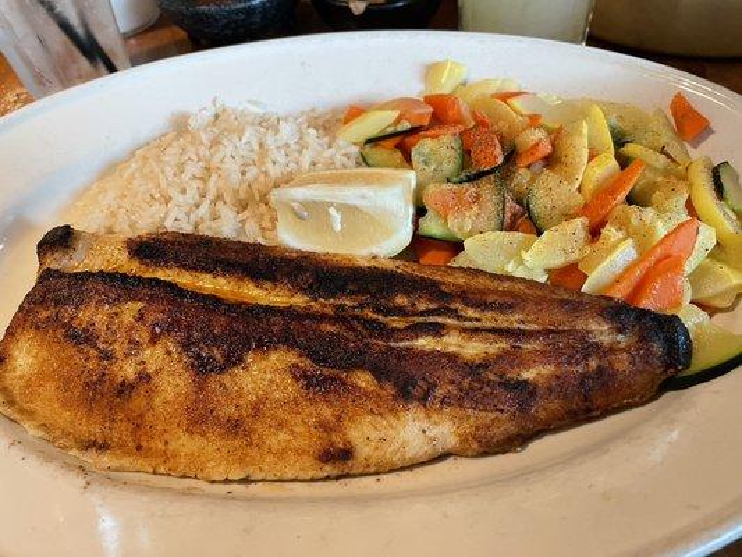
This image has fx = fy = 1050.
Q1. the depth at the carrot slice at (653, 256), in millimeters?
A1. The carrot slice at (653, 256) sits about 389 mm away.

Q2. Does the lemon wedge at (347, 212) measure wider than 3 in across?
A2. No

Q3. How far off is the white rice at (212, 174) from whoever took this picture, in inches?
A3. Roughly 18.2 in.

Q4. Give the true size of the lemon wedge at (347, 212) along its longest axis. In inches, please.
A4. 2.2 in.

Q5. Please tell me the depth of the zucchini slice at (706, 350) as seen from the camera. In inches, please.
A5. The camera is 14.5 in from the zucchini slice at (706, 350).

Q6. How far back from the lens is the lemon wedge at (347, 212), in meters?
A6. 0.431 m.

